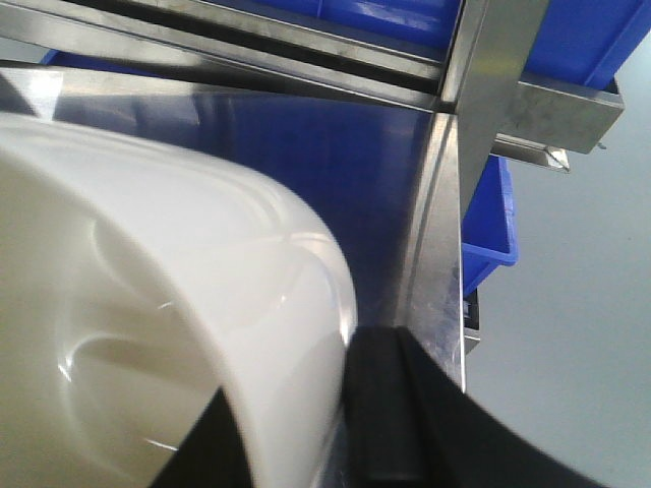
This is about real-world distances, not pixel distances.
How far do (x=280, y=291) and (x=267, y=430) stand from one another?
0.077ft

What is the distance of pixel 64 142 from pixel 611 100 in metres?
0.566

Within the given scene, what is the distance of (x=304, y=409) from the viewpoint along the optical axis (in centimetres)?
9.0

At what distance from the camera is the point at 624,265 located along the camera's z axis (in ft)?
3.909

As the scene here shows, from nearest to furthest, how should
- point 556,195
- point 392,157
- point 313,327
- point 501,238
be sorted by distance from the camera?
1. point 313,327
2. point 392,157
3. point 501,238
4. point 556,195

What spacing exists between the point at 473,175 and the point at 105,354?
1.436 ft

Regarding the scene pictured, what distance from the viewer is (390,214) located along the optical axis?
14.96 inches

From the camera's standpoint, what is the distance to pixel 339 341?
10.6 centimetres

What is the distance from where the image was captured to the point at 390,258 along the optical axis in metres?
0.349

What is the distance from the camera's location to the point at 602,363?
105.0 centimetres

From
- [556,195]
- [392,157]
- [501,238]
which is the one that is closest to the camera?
[392,157]

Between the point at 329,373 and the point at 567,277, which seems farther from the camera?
the point at 567,277

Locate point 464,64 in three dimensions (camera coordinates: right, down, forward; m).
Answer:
(0.120, -0.146, 0.447)

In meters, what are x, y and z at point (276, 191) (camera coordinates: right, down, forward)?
(-0.013, -0.010, 0.135)

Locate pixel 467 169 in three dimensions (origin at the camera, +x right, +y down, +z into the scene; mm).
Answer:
(144, -63, 523)

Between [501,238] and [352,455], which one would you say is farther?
[501,238]

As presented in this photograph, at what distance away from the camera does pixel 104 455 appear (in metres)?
0.161

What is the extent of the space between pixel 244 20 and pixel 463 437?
1.632ft

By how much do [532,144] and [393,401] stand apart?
585mm

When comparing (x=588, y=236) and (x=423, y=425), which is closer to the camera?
(x=423, y=425)

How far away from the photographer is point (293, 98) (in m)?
0.477

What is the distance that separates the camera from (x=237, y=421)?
0.080 metres

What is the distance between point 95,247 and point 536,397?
1.028 m
